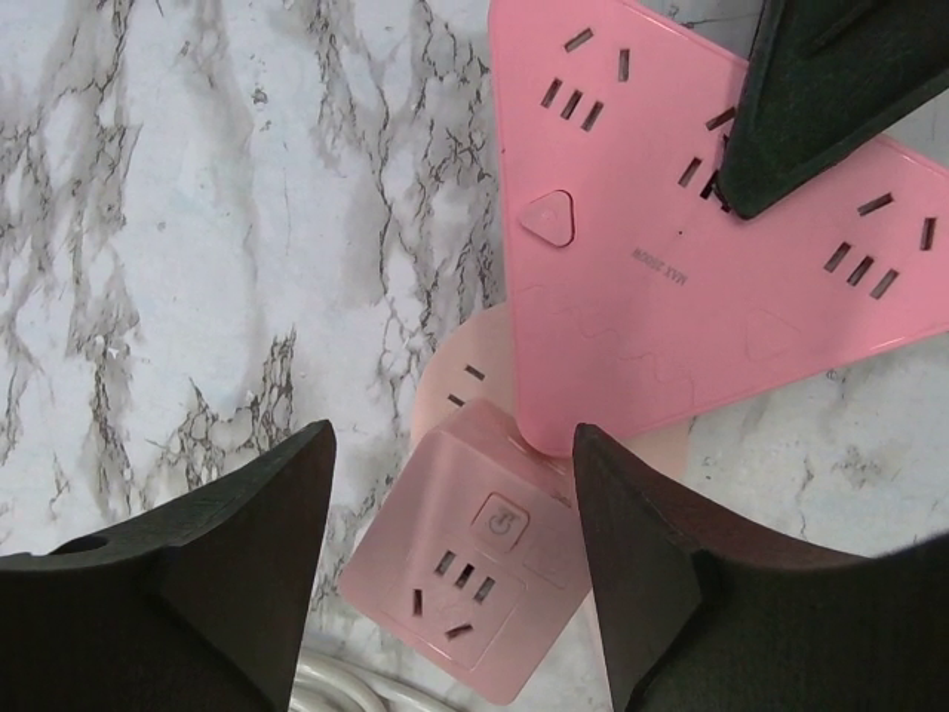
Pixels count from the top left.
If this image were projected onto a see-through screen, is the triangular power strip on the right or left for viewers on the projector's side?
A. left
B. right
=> B. right
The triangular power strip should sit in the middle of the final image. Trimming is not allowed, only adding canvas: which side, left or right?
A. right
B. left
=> A. right
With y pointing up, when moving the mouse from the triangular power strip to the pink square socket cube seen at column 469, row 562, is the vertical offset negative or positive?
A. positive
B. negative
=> B. negative
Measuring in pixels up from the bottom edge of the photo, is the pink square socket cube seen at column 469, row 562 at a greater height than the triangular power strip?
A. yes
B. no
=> B. no
